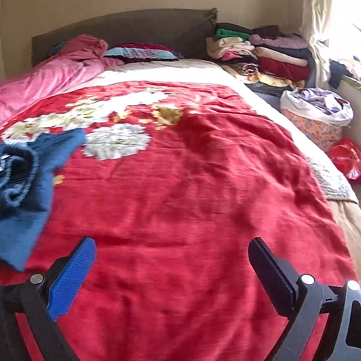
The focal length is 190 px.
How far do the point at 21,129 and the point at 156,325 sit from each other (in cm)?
45.6

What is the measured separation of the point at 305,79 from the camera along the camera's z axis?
120.0 centimetres

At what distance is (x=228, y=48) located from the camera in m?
1.24

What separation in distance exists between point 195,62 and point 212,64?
140 millimetres

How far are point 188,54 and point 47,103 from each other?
1.57 metres

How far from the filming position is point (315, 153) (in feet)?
0.90

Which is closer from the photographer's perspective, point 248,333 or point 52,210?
point 248,333

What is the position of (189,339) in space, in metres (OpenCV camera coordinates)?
(0.008, 0.108, 0.095)

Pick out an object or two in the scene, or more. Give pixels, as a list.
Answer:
- pants (7,193)
- red bag (350,162)

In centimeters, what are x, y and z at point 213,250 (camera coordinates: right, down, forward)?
(2.8, 5.9, 15.2)

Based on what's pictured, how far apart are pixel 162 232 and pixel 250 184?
0.11 m

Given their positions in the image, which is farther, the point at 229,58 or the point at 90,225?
the point at 229,58

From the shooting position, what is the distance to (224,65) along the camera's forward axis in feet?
4.35

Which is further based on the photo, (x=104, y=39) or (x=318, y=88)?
(x=104, y=39)

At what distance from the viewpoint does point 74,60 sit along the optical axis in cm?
100.5

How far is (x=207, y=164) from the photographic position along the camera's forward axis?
0.22m

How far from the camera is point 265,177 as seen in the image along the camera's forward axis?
8.16 inches

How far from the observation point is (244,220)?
172 millimetres
